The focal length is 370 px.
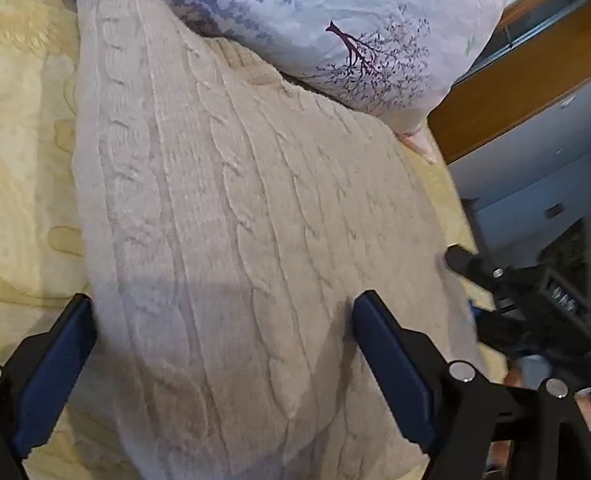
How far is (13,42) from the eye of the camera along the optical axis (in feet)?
0.353

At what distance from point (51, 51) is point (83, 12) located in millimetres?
24

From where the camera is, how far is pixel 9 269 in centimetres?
9.2

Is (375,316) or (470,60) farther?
(470,60)

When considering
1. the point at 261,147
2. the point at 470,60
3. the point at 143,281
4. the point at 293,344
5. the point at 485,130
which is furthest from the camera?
the point at 485,130

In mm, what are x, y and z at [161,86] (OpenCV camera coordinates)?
(-44, -51, 111)

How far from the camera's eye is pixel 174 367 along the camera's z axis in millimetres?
88

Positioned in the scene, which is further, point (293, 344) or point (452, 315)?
point (452, 315)

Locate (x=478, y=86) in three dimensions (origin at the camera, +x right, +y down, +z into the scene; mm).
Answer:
(824, -627, 1380)

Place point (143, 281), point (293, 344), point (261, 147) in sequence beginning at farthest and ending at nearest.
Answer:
point (261, 147) → point (293, 344) → point (143, 281)

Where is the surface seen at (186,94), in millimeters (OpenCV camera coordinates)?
(-36, -49, 116)

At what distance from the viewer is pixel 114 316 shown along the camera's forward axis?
0.088 meters

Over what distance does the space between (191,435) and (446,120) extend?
1.668 m

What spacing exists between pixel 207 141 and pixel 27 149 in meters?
0.068

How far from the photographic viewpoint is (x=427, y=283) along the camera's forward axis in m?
0.211

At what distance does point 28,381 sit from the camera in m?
0.062

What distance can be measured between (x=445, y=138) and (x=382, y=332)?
5.265 ft

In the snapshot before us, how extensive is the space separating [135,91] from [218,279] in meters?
0.067

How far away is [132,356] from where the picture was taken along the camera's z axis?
86 millimetres

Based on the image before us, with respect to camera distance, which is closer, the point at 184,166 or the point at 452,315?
the point at 184,166

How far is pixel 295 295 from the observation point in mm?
119

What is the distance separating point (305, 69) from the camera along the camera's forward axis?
237 millimetres

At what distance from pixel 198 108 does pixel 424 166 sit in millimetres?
400
